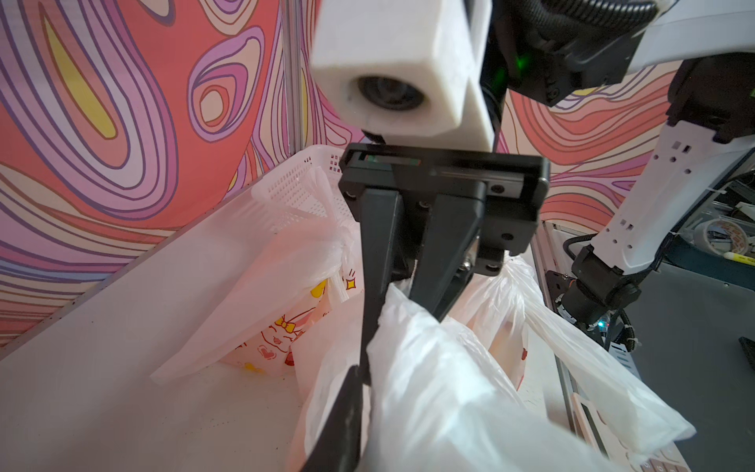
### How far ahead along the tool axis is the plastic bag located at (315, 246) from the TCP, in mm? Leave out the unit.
198

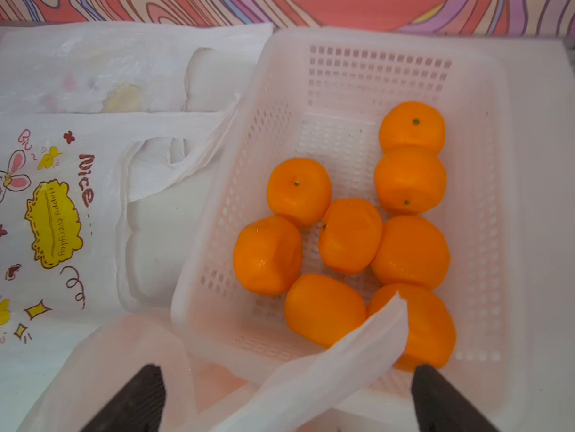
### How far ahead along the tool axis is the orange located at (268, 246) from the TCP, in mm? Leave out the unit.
192

